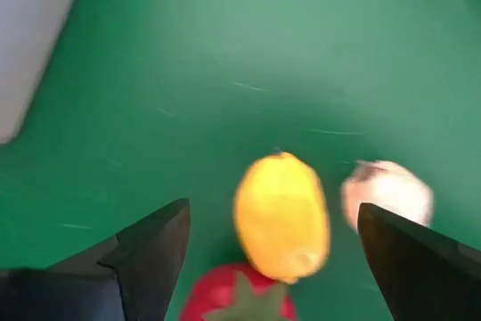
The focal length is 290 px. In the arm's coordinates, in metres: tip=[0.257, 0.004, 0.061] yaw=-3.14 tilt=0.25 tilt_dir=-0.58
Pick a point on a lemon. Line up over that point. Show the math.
Lemon: pixel (282, 217)
Going straight down, the gripper lands at: (285, 188)
Gap right in the picture: about -0.001 m
Gap up in the picture: about -0.014 m
Picture right, in the arm's axes = (cos(yaw), sin(yaw)) = (cos(-3.14), sin(-3.14)) = (-1.000, -0.002)
Picture up, in the arm's axes = (-sin(yaw), cos(yaw)) = (0.002, -1.000)
Move = gap right * picture right + gap up * picture up = -0.001 * (-1.000, -0.002) + (-0.014) * (0.002, -1.000) = (0.001, 0.014) m
Target = tip + move = (0.257, 0.004) + (0.001, 0.014) = (0.258, 0.018) m
Distance to move = sqrt(0.001^2 + 0.014^2) = 0.014 m
Lined up to begin with (within 0.02 m)? 0.014 < 0.02, so yes
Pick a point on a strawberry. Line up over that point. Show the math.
Strawberry: pixel (235, 299)
Going straight down, the gripper lands at: (285, 188)
Gap right in the picture: about -0.023 m
Gap up in the picture: about -0.057 m
Picture right, in the arm's axes = (cos(yaw), sin(yaw)) = (cos(-3.14), sin(-3.14)) = (-1.000, -0.002)
Picture up, in the arm's axes = (-sin(yaw), cos(yaw)) = (0.002, -1.000)
Move = gap right * picture right + gap up * picture up = -0.023 * (-1.000, -0.002) + (-0.057) * (0.002, -1.000) = (0.023, 0.057) m
Target = tip + move = (0.257, 0.004) + (0.023, 0.057) = (0.280, 0.061) m
Distance to move = sqrt(0.023^2 + 0.057^2) = 0.061 m
Lined up to begin with (within 0.02 m)? 0.061 >= 0.02, so no
